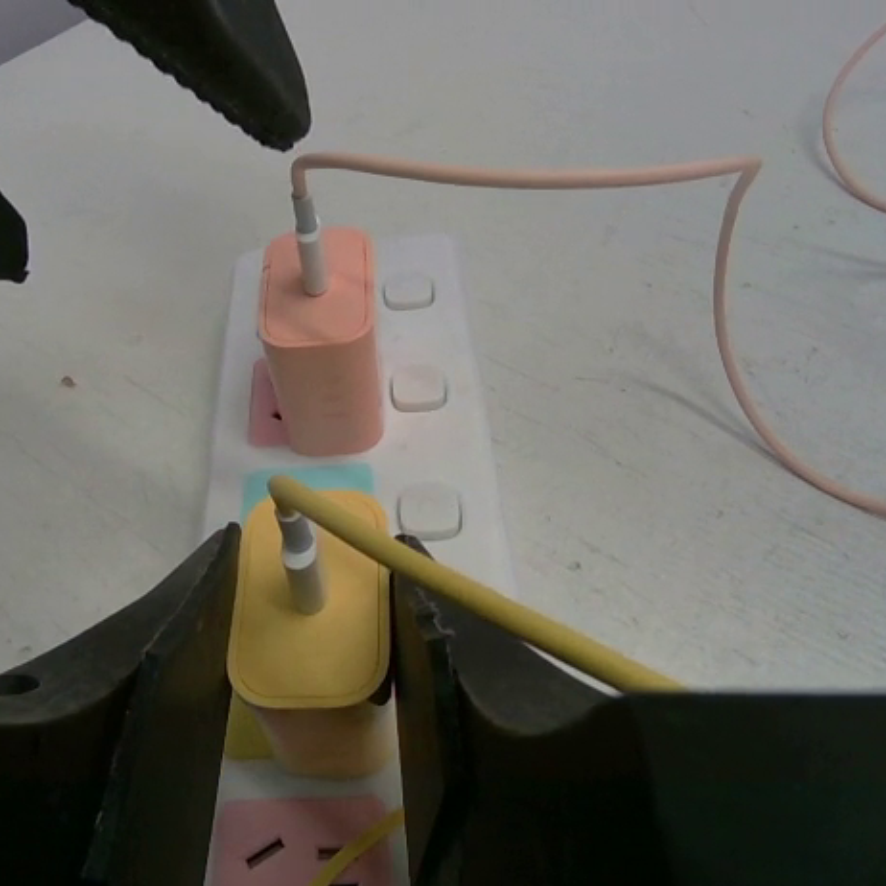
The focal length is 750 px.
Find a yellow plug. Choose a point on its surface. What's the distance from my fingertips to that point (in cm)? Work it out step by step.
Where the fingertips would meet: pixel (315, 555), depth ≈ 14.9 cm
Yellow plug: pixel (305, 672), depth ≈ 12.0 cm
Forward = object depth − fingertip depth = 12.0 − 14.9 = -2.9 cm
Right of the fingertips ≈ 0.0 cm
Down from the fingertips ≈ 1.6 cm
Distance = √(forward² + right² + down²) = √((-2.9)² + 0.0² + 1.6²) = 3.3 cm
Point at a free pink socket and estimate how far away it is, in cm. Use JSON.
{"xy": [273, 842], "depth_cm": 15.4}
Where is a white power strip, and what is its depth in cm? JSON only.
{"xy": [430, 470], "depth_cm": 20.5}
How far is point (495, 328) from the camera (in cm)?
23.8
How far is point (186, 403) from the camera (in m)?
0.230
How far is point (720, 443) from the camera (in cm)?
20.7
